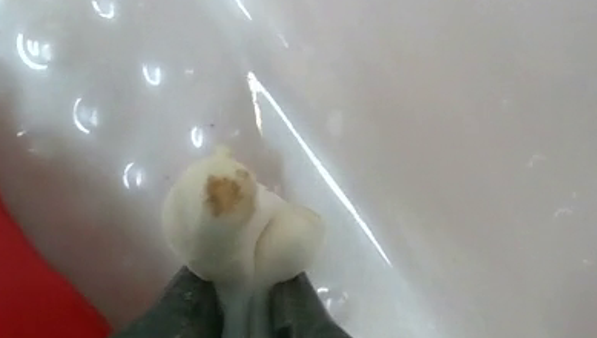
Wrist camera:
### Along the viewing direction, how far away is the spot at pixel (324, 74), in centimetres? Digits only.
15

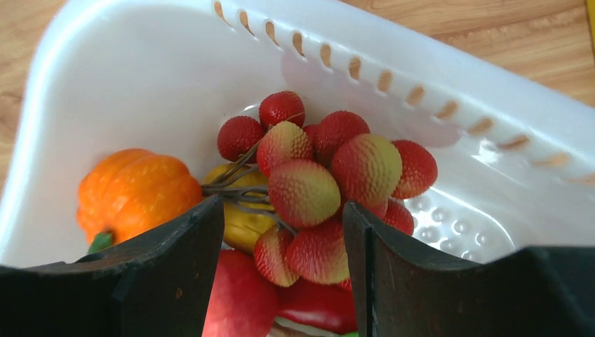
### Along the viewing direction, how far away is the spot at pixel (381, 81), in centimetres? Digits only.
11

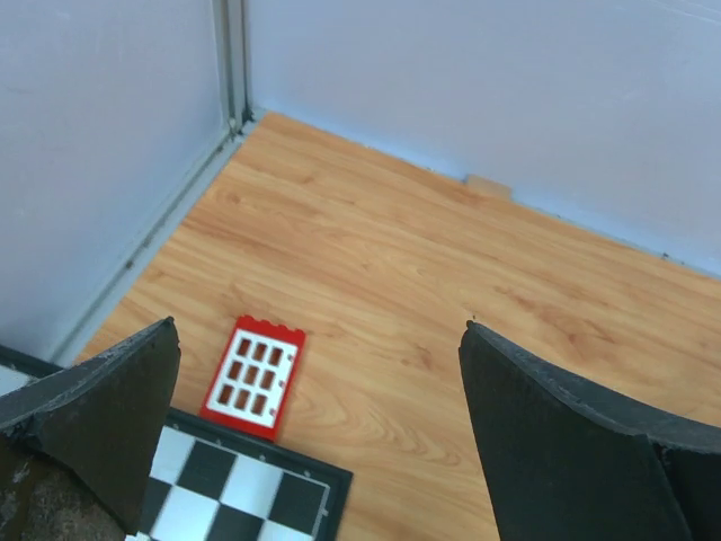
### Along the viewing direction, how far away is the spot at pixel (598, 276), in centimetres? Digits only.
56

